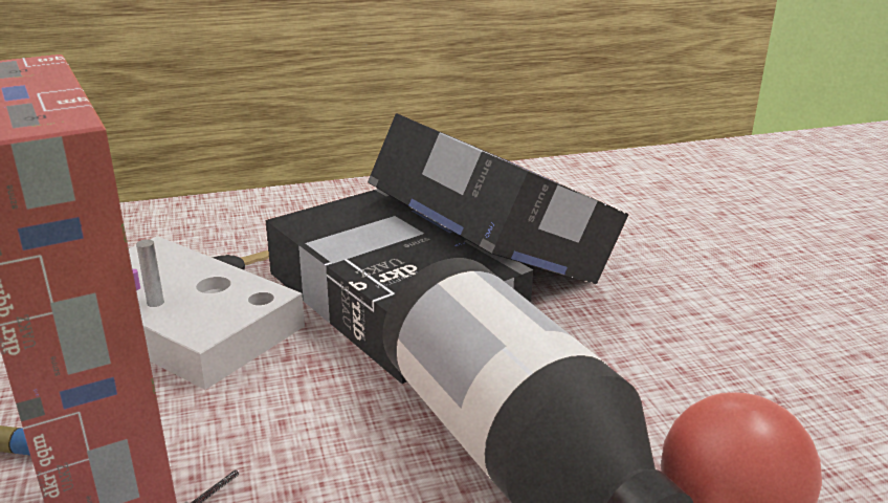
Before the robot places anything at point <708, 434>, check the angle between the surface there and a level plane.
38°
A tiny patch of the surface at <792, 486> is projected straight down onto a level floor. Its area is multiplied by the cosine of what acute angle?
63°
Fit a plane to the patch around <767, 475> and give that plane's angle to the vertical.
40°
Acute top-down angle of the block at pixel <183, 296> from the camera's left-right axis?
35°
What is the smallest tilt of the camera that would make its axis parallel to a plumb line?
63°
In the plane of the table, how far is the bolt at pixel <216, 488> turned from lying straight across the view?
55°
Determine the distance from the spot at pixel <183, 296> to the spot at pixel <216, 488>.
5 inches
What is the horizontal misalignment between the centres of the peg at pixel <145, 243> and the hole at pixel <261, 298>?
2 inches
